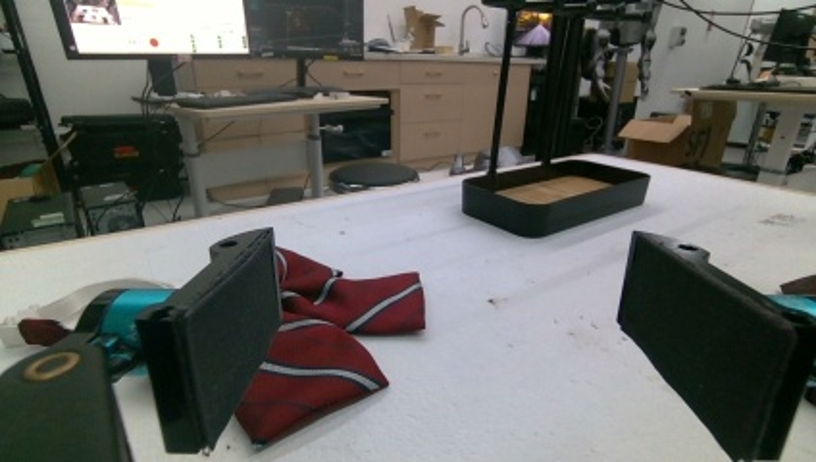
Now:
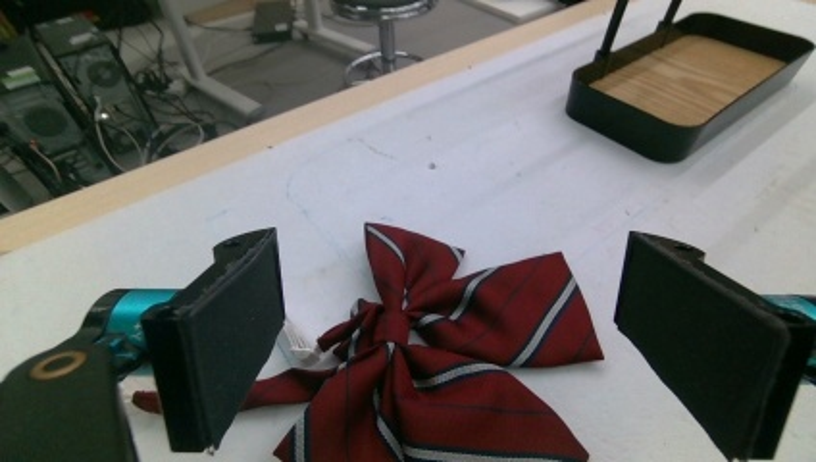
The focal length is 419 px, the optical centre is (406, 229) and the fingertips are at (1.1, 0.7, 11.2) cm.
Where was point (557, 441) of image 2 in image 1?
[359, 364]
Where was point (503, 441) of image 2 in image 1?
[316, 360]
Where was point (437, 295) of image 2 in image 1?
[304, 285]
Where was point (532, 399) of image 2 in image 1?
[348, 340]
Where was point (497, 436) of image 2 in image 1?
[312, 356]
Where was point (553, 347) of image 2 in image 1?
[384, 319]
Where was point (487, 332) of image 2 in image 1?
[333, 307]
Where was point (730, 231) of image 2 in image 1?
[566, 273]
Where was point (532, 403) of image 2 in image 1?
[346, 341]
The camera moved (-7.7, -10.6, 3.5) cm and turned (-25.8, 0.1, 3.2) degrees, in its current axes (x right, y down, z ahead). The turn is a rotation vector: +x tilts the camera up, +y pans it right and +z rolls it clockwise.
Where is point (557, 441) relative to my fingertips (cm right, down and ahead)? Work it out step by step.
Match in image 1: (359, 364)
Lens distortion: small
Corrected for the turn = (359, 364) rotated by (25.8, -0.1, -3.2) degrees = (362, 173)
Shift in y = 173 - 441 = -268 px
Pixels from centre = 173 - 229 = -56 px
Depth = (focal length * move down - pixels from centre * move ahead) / shift = (419 * (-10.6) - (-56) * 3.5) / (-268) = (-4441.4 - (-196)) / (-268) = -4245.4 / (-268) = 15.8 cm
Right of the camera = (x - centre x) * depth / focal length = (557 - 406) * 15.8 / 419 = 5.7 cm
Down from the camera = (y - centre y) * depth / focal length = (441 - 229) * 15.8 / 419 = 8.0 cm
From the fingertips = (right, down, depth) - fingertips = (5.7, 8.0, 15.8) - (1.1, 0.7, 11.2) = (4.6, 7.3, 4.6) cm
Is that point where the fingertips would close? no
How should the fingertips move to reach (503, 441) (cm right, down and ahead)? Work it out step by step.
Match in image 1: (316, 360)
Lens distortion: small
Corrected for the turn = (316, 360) rotated by (25.8, -0.1, -3.2) degrees = (321, 172)
Shift in y = 172 - 441 = -269 px
Pixels from centre = 172 - 229 = -57 px
Depth = (focal length * move down - pixels from centre * move ahead) / shift = (419 * (-10.6) - (-57) * 3.5) / (-269) = (-4441.4 - (-199.5)) / (-269) = -4241.9 / (-269) = 15.8 cm
Right of the camera = (x - centre x) * depth / focal length = (503 - 406) * 15.8 / 419 = 3.7 cm
Down from the camera = (y - centre y) * depth / focal length = (441 - 229) * 15.8 / 419 = 8.0 cm
From the fingertips = (right, down, depth) - fingertips = (3.7, 8.0, 15.8) - (1.1, 0.7, 11.2) = (2.6, 7.3, 4.6) cm
Is that point where the fingertips would close? no
